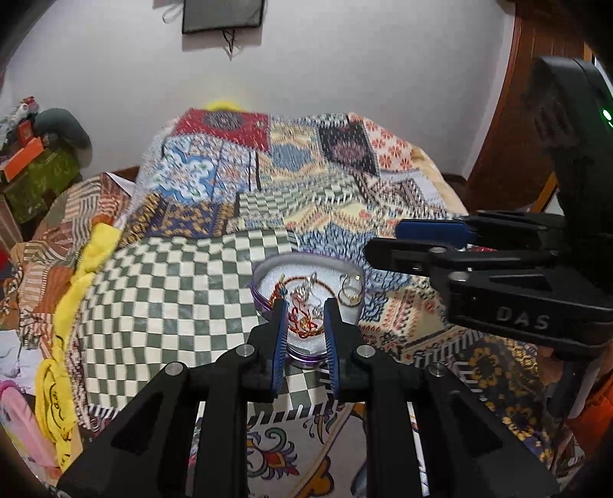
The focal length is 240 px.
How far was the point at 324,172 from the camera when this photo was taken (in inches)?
18.30

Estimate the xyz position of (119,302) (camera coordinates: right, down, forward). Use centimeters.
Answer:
(-17.6, 5.3, 16.5)

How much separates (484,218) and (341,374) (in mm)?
138

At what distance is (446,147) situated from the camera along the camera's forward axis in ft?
5.24

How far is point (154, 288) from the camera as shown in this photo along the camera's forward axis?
185 millimetres

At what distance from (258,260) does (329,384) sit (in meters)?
0.14

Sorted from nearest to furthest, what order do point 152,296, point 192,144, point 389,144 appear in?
point 152,296
point 192,144
point 389,144

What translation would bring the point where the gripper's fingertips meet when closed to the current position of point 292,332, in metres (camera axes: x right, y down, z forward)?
(-0.011, 0.030, 0.039)

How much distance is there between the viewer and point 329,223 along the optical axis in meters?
0.29

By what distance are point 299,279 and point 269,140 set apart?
0.47 metres

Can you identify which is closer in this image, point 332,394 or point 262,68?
point 332,394

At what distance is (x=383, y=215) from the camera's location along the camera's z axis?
12.28 inches

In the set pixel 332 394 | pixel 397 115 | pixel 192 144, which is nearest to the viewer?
pixel 332 394

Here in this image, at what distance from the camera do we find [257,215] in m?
0.32

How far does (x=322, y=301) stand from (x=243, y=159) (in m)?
0.38

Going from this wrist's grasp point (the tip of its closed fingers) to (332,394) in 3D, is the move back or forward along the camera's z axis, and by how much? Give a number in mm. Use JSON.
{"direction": "forward", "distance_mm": 26}

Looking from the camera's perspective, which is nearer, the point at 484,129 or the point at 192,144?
the point at 192,144

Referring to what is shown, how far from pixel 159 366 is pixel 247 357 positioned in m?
0.13

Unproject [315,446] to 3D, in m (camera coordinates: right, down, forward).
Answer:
(0.006, 0.141, 0.122)

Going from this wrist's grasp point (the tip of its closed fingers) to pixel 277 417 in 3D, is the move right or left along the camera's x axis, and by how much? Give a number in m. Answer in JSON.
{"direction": "left", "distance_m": 0.022}

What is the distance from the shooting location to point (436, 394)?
54 millimetres

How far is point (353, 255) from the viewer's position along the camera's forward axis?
0.859 feet

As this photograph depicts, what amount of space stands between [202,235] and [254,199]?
13.8 cm

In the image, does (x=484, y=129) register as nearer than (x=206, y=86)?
No

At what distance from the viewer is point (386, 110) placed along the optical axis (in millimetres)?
1299

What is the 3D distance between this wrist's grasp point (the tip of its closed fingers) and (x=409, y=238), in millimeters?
85

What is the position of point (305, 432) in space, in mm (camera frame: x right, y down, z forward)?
(-2, 136, 133)
